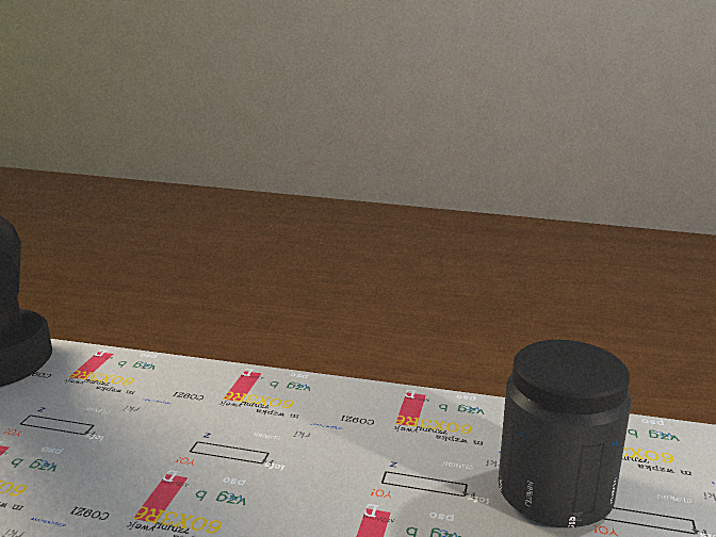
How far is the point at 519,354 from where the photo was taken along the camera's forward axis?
496mm

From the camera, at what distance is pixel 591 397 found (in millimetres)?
450

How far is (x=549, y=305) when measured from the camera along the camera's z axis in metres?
2.313

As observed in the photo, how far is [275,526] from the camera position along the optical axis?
494mm

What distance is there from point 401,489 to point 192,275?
82.74 inches

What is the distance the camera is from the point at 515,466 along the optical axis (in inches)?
19.33

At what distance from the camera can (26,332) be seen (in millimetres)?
675

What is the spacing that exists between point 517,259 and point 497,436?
2134mm

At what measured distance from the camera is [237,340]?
2105 millimetres

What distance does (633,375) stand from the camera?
75.77 inches

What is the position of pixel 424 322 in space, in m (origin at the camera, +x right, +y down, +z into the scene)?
(0.200, 0.161, 2.207)

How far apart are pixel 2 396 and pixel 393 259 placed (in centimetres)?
207.8

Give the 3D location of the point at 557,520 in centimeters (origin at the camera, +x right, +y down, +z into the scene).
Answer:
(13.1, 16.5, 48.4)

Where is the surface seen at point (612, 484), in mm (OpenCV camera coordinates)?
(167, 141, 485)

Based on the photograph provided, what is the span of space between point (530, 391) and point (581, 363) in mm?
44

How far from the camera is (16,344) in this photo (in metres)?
0.655
